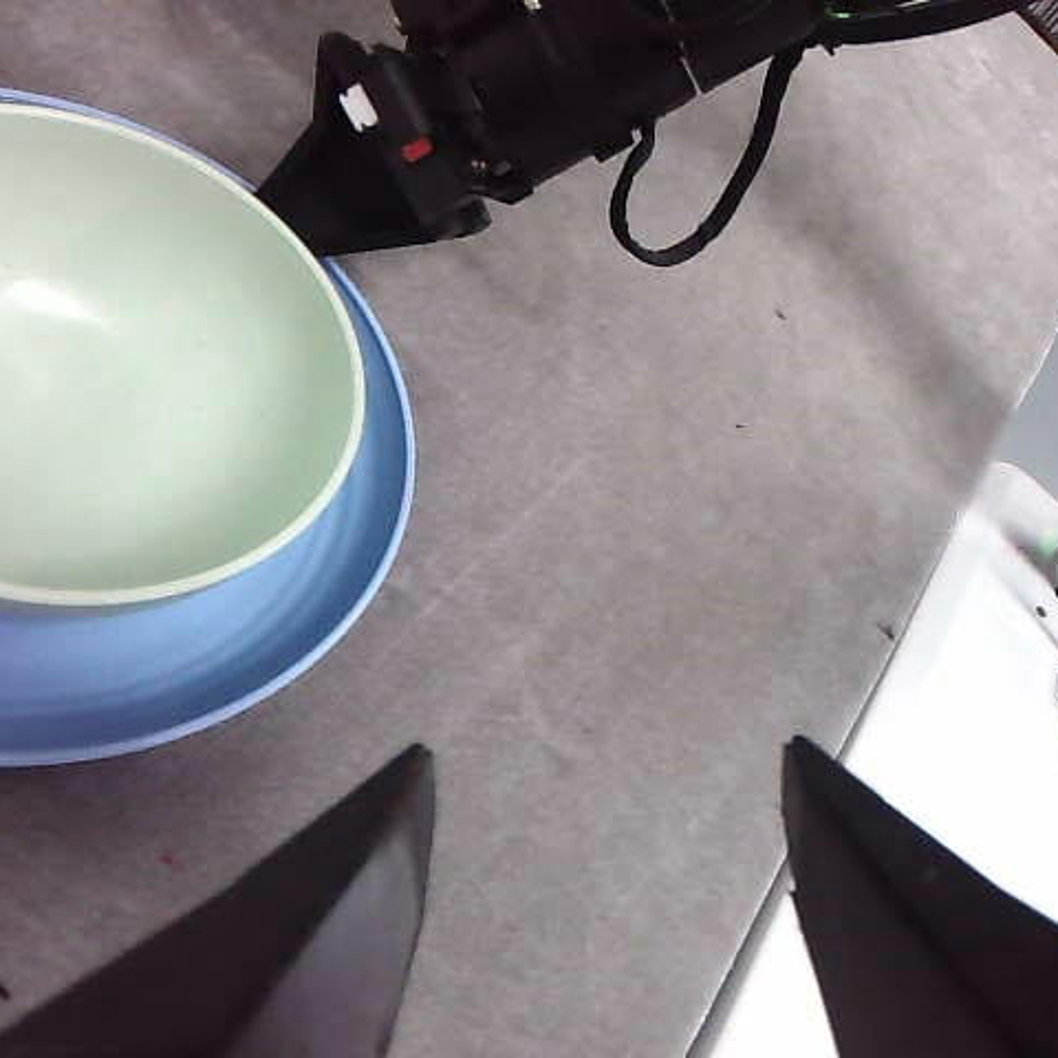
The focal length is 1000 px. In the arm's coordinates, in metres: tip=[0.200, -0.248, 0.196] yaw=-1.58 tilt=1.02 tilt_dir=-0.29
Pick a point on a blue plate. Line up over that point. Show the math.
Blue plate: pixel (1, 688)
Where the gripper would land: (328, 1005)
Offset right in the image ≈ -0.091 m
Offset up in the image ≈ 0.058 m
Image right, in the arm's axes = (cos(yaw), sin(yaw)) = (cos(-1.58), sin(-1.58)) = (-0.009, -1.000)
Image up, in the arm's axes = (-sin(yaw), cos(yaw)) = (1.000, -0.009)
Move = offset right · image right + offset up · image up = -0.091 · (-0.009, -1.000) + 0.058 · (1.000, -0.009) = (0.059, 0.090) m
Goal = tip + move = (0.200, -0.248) + (0.059, 0.090) = (0.259, -0.158) m
Distance to move = √(0.059² + 0.090²) = 0.108 m
Already lined up (within 0.02 m)? 0.108 ≥ 0.02, so no
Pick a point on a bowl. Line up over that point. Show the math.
Bowl: pixel (126, 408)
Where the gripper would land: (328, 1005)
Offset right in the image ≈ -0.085 m
Offset up in the image ≈ 0.148 m
Image right, in the arm's axes = (cos(yaw), sin(yaw)) = (cos(-1.58), sin(-1.58)) = (-0.009, -1.000)
Image up, in the arm's axes = (-sin(yaw), cos(yaw)) = (1.000, -0.009)
Move = offset right · image right + offset up · image up = -0.085 · (-0.009, -1.000) + 0.148 · (1.000, -0.009) = (0.149, 0.084) m
Goal = tip + move = (0.200, -0.248) + (0.149, 0.084) = (0.349, -0.164) m
Distance to move = √(0.149² + 0.084²) = 0.171 m
Already lined up (within 0.02 m)? 0.171 ≥ 0.02, so no
